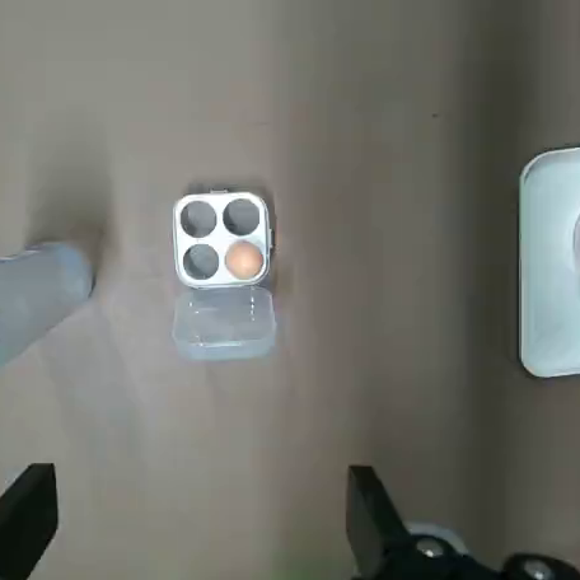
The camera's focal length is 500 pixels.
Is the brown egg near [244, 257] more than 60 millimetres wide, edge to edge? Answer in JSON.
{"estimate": false}

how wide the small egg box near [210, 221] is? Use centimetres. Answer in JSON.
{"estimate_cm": 10.5}

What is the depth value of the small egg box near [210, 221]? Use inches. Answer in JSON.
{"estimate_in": 21.5}

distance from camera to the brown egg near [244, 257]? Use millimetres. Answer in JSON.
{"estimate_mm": 524}

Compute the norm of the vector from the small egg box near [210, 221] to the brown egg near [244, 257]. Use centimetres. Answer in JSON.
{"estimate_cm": 6.1}

